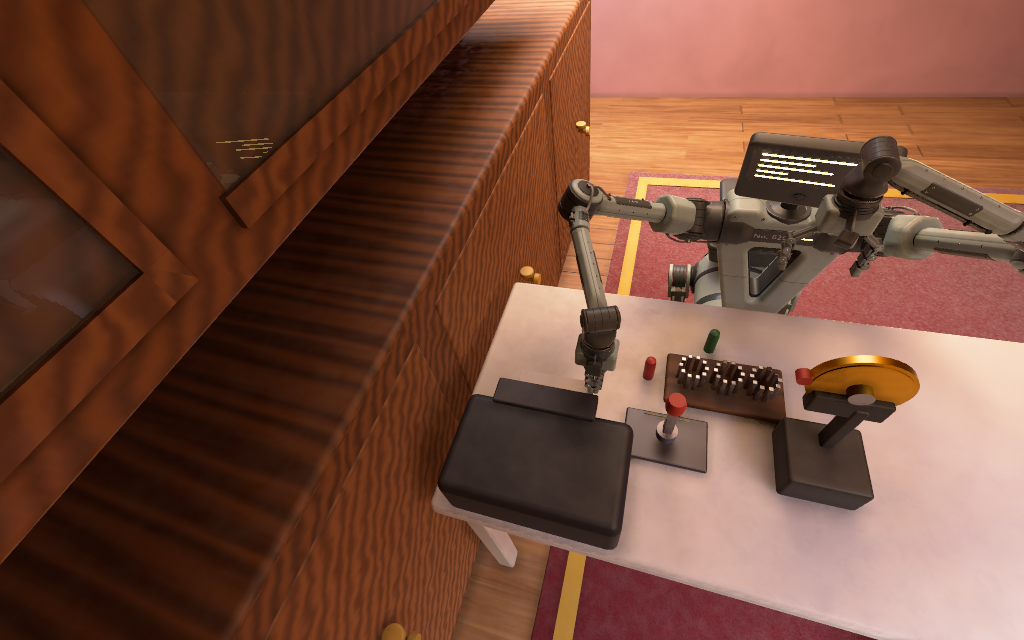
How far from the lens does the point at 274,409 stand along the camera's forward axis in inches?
29.90

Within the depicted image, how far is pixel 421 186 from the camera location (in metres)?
1.143

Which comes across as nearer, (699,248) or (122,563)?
(122,563)

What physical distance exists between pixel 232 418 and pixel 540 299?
32.24 inches

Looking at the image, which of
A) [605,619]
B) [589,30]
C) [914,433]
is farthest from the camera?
[589,30]

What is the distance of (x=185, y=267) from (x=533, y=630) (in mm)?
1507

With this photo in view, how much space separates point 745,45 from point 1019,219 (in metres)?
3.184

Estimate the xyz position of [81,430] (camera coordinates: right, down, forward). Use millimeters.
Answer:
(-363, 93, 366)

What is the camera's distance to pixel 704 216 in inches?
43.64

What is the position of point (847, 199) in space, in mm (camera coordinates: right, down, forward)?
(563, -202, 728)

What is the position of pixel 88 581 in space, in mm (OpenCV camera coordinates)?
(-602, 372, 616)

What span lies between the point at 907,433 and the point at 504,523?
87.6 cm

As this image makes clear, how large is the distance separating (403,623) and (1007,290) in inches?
111.15

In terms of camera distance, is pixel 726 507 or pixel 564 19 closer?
pixel 726 507

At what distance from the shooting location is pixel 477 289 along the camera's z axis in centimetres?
119.3

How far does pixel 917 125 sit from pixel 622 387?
3.332 metres

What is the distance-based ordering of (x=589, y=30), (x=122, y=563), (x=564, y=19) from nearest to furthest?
(x=122, y=563) → (x=564, y=19) → (x=589, y=30)

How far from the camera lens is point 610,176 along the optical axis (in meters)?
2.954

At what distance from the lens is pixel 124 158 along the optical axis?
14.50 inches

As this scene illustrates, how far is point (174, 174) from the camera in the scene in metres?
0.408

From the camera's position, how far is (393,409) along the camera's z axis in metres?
0.848

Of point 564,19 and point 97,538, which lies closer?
point 97,538

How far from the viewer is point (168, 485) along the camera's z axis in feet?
2.277
